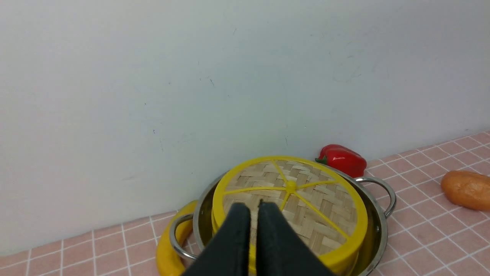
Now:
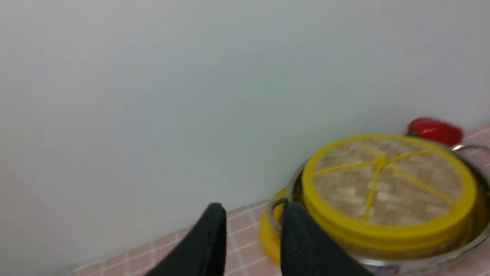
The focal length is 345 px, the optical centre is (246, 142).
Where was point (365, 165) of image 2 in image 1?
[274, 190]
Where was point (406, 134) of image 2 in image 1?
[318, 159]
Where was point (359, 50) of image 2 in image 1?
[284, 75]
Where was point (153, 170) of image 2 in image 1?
[46, 169]
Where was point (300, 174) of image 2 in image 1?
[212, 189]
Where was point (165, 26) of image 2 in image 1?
[79, 12]
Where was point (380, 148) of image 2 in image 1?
[291, 172]
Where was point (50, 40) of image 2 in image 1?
out of view
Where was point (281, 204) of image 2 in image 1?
[187, 220]
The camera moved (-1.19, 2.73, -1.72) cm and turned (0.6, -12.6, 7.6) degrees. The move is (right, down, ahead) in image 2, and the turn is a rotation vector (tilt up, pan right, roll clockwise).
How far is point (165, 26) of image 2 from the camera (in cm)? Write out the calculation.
Match in image 1: (79, 12)
Lens distortion: small
Without the rotation = (79, 12) rotated by (-0.6, 12.6, -7.6) degrees = (151, 43)
Parallax in y = 43 - 26 = 17 px
Pixels from centre = 43 - 142 = -99 px
Depth = (focal length · move down - pixels from centre · move ahead) / parallax = (345 · 2.73 - (-99) · (-1.72)) / 17 = (941.85 - 170.28) / 17 = 771.57 / 17 = 45.4 cm
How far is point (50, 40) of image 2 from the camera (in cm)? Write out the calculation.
Match in image 1: out of view, so can't triangulate
Depth by eye ≈ 42.5 cm
